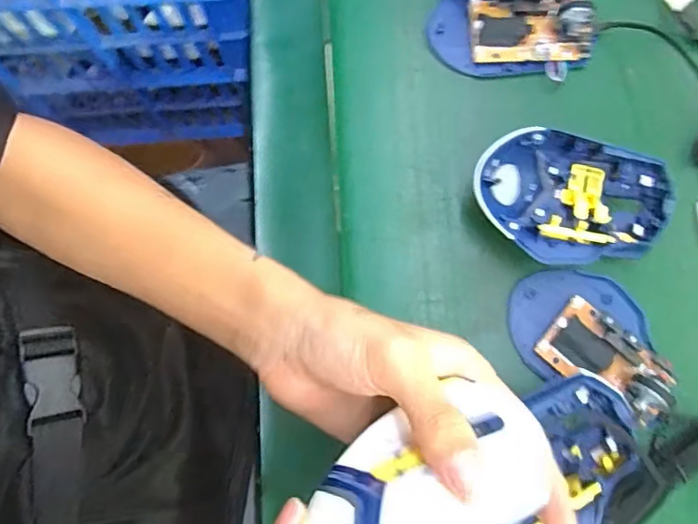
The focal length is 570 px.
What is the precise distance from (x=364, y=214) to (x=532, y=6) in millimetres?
180

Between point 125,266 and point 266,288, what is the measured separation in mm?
91

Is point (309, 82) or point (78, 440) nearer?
point (78, 440)

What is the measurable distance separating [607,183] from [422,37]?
6.11 inches

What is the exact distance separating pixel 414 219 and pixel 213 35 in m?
0.241

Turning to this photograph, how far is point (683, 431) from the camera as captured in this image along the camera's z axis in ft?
1.062

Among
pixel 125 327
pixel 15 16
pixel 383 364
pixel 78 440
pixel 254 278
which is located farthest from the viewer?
pixel 15 16

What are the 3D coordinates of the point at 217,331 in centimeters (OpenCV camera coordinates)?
(-6.6, 3.5, 29.1)

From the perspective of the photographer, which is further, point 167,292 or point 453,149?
point 453,149

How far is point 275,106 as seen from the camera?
37.7 cm

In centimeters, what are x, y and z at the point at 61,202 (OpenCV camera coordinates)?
(-15.2, -3.2, 31.0)

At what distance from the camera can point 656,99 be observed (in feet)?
1.214

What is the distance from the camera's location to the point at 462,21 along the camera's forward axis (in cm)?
37.9

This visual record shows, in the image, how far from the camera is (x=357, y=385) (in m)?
0.239

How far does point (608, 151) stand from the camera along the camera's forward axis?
0.331 meters

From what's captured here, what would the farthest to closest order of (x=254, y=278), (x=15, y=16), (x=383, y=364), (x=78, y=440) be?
(x=15, y=16) > (x=78, y=440) > (x=254, y=278) > (x=383, y=364)

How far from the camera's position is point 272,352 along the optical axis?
0.882 feet

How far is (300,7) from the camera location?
0.389 m

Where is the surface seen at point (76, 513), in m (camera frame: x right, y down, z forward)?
(-0.156, 0.144, 0.339)

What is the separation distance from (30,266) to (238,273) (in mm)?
176

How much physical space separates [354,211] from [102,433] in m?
0.199

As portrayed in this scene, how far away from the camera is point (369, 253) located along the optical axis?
1.188 feet
